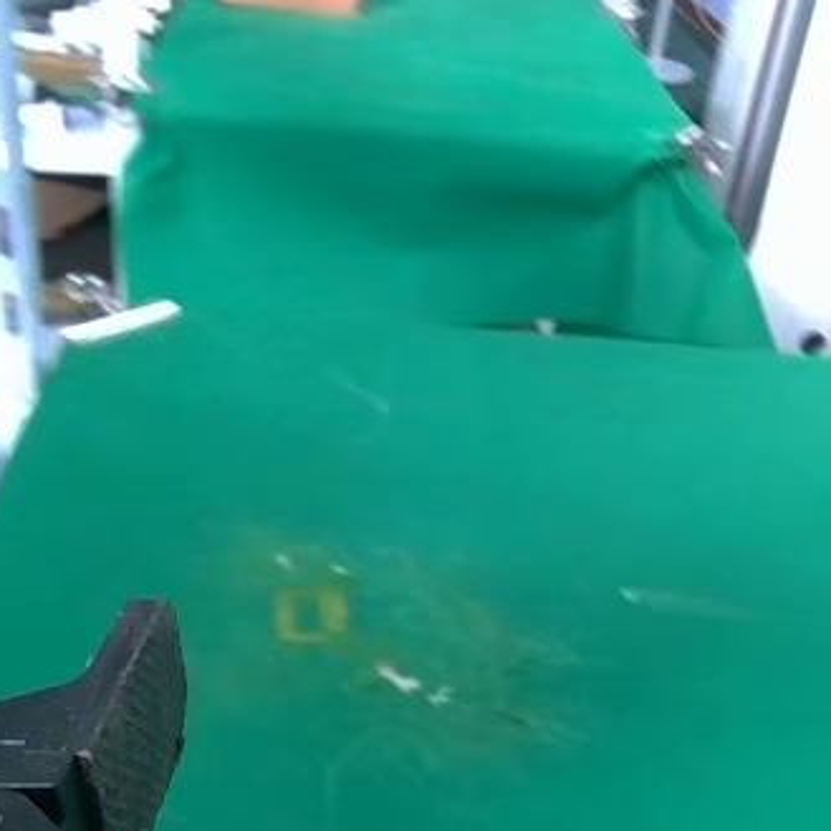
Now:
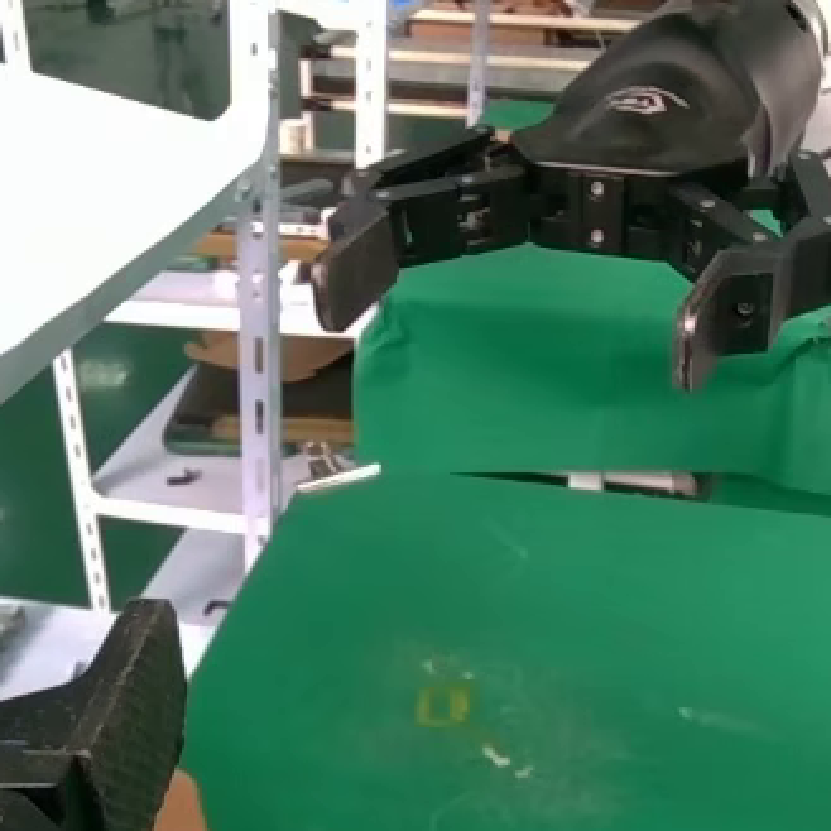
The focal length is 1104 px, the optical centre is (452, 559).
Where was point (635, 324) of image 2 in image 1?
[457, 146]
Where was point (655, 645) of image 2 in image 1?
[573, 511]
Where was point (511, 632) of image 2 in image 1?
[387, 508]
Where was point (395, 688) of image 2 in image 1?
[242, 595]
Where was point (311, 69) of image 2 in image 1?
out of view
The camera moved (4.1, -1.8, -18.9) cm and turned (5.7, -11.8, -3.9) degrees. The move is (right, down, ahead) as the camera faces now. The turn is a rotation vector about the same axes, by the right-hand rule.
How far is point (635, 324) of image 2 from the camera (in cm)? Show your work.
Same point in image 1: (457, 146)
Lens distortion: small
Corrected for the turn = (457, 146) rotated by (-5.7, 11.8, 3.9) degrees = (709, 268)
Disparity in x = 709 - 635 = 74 px
Pixels from centre = 709 - 452 = 257 px
Depth = (focal length · move right - pixels from centre · move ahead) / disparity = (1104 · 4.1 - 257 · (-18.9)) / 74 = (4526.4 - (-4857.3)) / 74 = 9383.7 / 74 = 126.8 cm
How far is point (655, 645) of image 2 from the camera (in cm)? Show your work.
Same point in image 1: (573, 511)
Lens distortion: small
Corrected for the turn = (573, 511) rotated by (-5.7, 11.8, 3.9) degrees = (811, 638)
Disparity in x = 811 - 655 = 156 px
Pixels from centre = 811 - 452 = 359 px
Depth = (focal length · move right - pixels from centre · move ahead) / disparity = (1104 · 4.1 - 359 · (-18.9)) / 156 = (4526.4 - (-6785.1)) / 156 = 11311.5 / 156 = 72.5 cm
